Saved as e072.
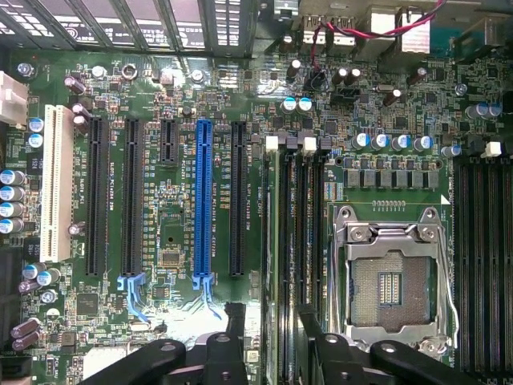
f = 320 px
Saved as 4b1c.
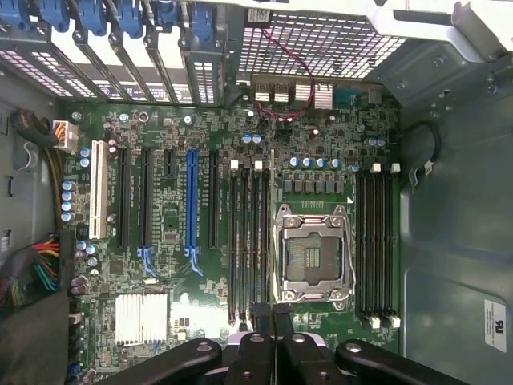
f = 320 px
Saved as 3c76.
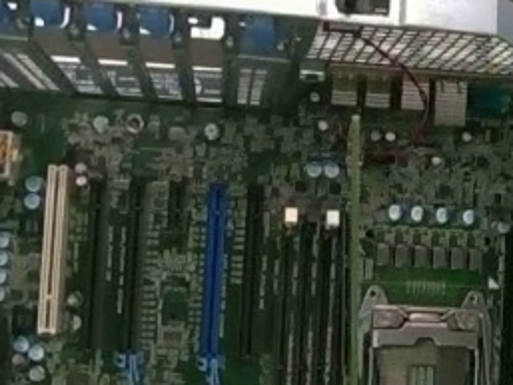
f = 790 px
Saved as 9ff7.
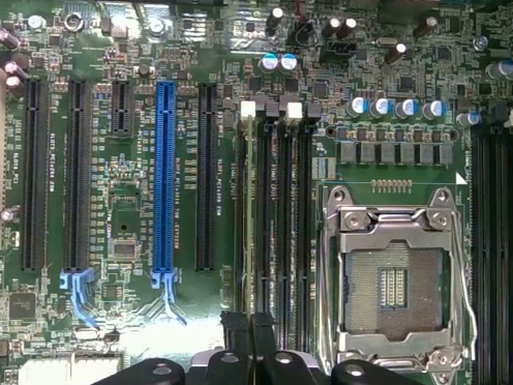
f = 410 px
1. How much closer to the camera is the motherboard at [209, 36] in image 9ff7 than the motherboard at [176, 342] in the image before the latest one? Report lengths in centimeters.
20.9
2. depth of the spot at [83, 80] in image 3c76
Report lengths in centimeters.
39.0
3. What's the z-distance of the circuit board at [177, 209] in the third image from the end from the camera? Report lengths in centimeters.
29.1
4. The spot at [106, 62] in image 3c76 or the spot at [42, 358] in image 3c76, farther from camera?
spot at [42, 358] in image 3c76
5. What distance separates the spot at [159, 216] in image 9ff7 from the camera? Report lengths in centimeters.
19.5
